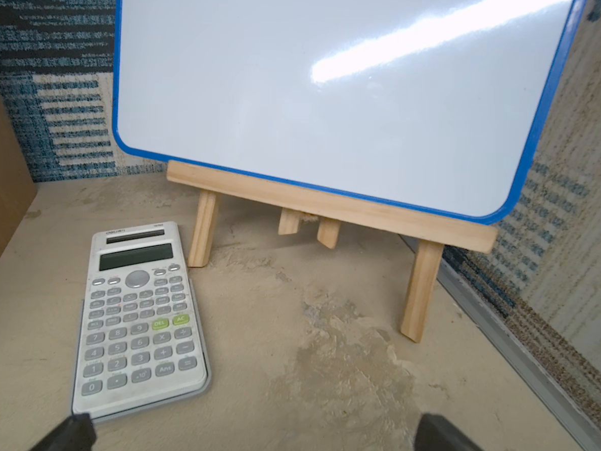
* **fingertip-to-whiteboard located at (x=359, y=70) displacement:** Right: 65 mm / up: 84 mm / forward: 178 mm
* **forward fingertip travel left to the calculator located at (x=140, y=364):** 98 mm
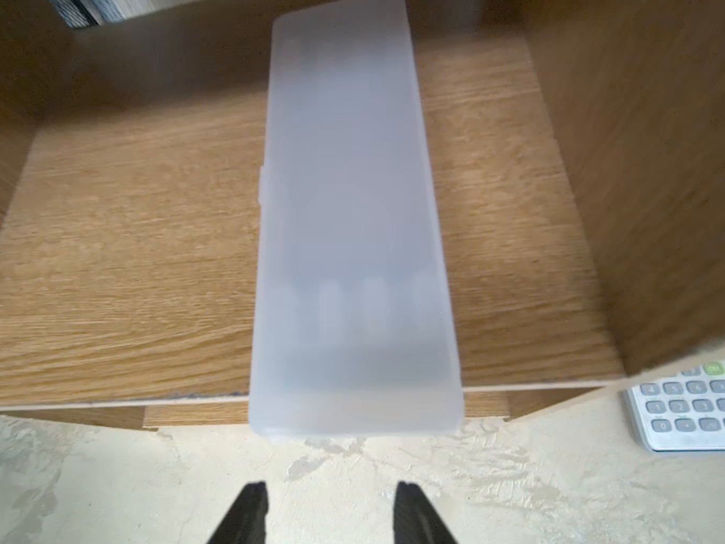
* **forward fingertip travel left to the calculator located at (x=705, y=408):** 130 mm
